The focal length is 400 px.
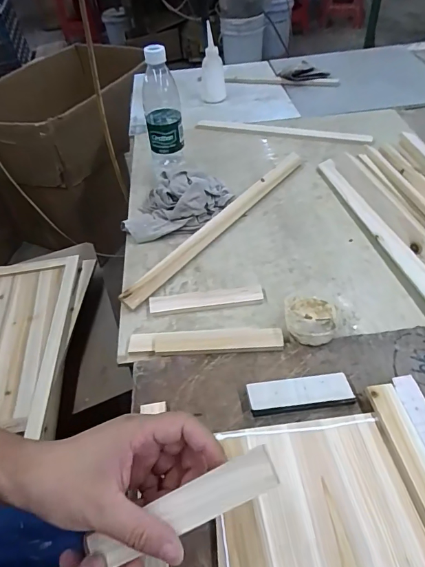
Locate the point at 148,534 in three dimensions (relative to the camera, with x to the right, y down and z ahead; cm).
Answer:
(-4.2, 16.7, 26.8)

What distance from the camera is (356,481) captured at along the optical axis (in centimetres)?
37.4

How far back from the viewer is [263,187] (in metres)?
0.707

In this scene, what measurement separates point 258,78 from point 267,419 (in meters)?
0.932

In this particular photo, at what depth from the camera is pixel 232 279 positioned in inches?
22.91

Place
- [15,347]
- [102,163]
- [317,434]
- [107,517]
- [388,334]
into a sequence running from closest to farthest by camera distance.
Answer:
[107,517], [317,434], [388,334], [15,347], [102,163]

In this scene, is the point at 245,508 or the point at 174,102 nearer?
the point at 245,508

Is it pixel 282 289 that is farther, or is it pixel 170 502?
pixel 282 289

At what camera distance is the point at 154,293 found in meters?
0.567

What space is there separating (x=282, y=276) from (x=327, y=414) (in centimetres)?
21.9

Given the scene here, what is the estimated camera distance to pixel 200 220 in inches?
25.69

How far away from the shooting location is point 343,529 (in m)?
0.351

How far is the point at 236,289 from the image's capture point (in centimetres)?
56.0

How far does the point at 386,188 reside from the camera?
2.169 ft

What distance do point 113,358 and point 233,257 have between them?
46.8 centimetres

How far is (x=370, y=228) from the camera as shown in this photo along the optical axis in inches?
24.44

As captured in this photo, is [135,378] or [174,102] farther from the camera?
[174,102]

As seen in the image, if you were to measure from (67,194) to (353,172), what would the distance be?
1040 mm

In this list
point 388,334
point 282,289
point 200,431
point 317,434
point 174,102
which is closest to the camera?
point 200,431

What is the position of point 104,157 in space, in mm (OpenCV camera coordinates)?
(-383, -448, 1411)

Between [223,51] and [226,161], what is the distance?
2.045m

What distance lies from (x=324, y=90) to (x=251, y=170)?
401 mm

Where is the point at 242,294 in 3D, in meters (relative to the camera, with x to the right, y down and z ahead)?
(0.042, 0.015, 0.555)
